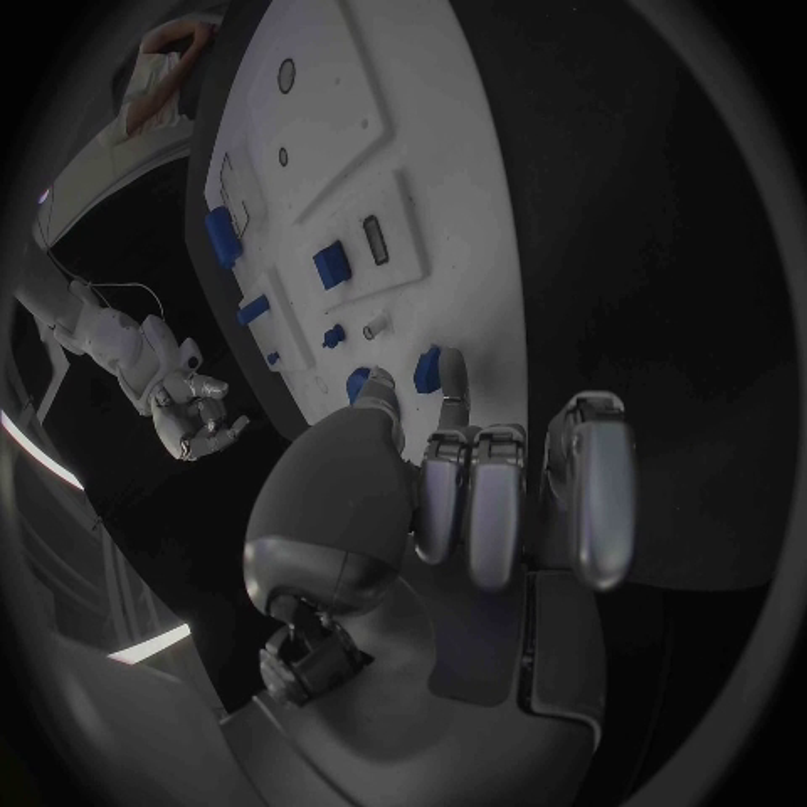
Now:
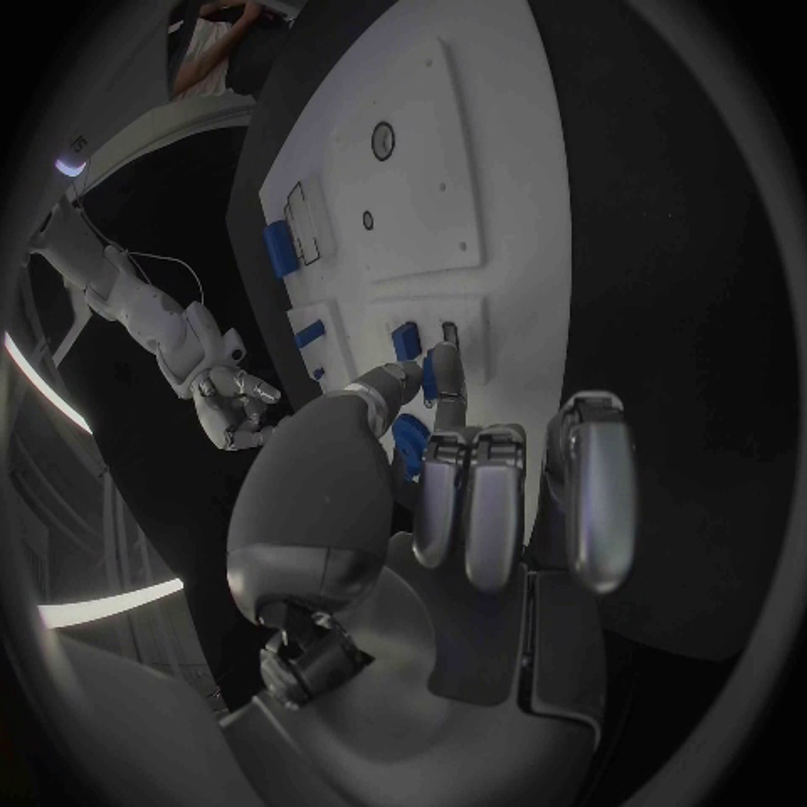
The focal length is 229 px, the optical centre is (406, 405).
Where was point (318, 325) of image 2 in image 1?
[262, 300]
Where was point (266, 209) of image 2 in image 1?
[209, 204]
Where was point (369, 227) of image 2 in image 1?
[284, 163]
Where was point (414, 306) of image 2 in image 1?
[333, 223]
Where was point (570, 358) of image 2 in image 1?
[519, 205]
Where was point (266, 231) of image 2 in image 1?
[207, 220]
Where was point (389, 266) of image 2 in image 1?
[306, 192]
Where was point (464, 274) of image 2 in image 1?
[377, 161]
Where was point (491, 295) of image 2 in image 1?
[408, 167]
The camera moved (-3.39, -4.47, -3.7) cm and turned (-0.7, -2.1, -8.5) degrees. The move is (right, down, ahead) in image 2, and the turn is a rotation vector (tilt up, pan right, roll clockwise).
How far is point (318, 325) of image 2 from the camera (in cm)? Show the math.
In image 1: (262, 300)
Lens distortion: too large to triangulate
Estimated depth ≈ 25.5 cm
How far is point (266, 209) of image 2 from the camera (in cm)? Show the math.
In image 1: (209, 204)
Lens distortion: too large to triangulate
Estimated depth ≈ 25.3 cm
